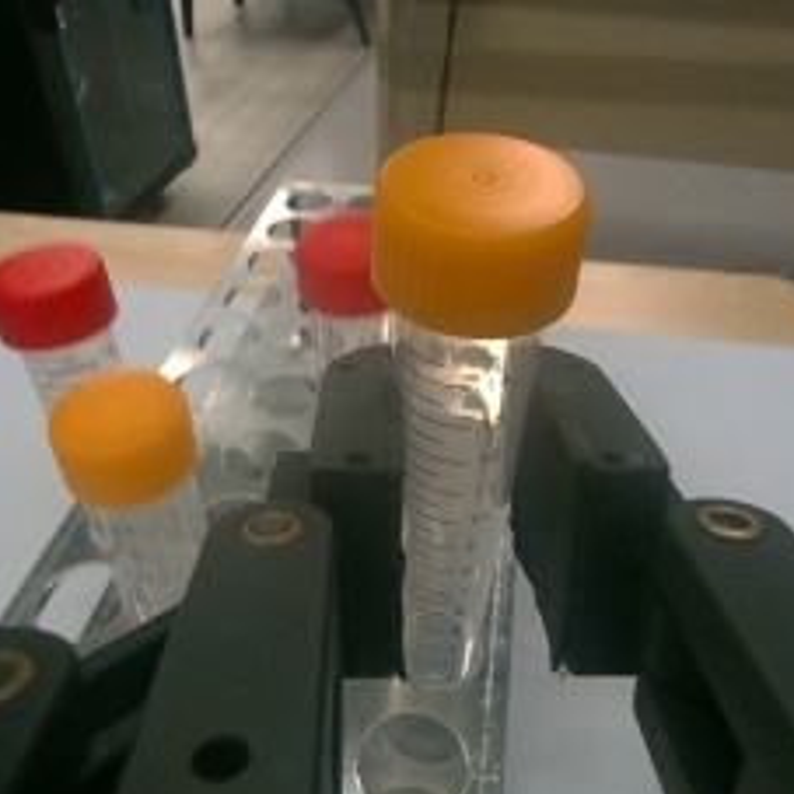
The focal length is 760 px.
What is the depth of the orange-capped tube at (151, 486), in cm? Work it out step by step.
Actual size ~ 1.8 cm
Endpoints: (84, 513), (195, 469)
Size in pixels = sqrt((195 - 84)**2 + (513 - 469)**2) = 119 px
Depth = focal length * actual size / size in pixels = 760 * 1.8 / 119 = 11.5 cm
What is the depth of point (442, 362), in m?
0.069
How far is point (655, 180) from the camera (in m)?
2.140
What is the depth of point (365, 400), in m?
0.084
